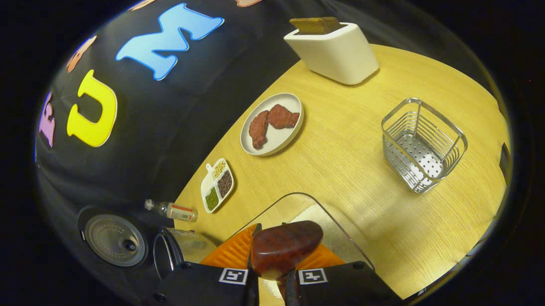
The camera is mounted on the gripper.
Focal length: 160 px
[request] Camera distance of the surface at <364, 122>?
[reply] about 27 centimeters
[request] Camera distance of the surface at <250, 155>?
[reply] about 44 centimeters
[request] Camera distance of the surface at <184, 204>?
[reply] about 58 centimeters
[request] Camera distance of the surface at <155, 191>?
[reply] about 58 centimeters
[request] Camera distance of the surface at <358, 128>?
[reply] about 27 centimeters
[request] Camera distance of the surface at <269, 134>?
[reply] about 42 centimeters
